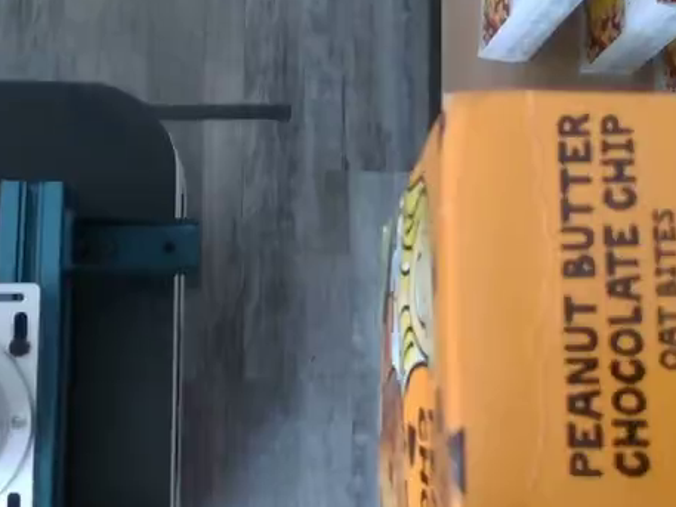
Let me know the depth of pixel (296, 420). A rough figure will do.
102 centimetres
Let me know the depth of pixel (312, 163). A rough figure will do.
106 centimetres
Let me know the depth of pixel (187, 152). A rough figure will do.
105 centimetres
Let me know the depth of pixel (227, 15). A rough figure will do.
108 centimetres
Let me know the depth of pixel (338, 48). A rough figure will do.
109 centimetres
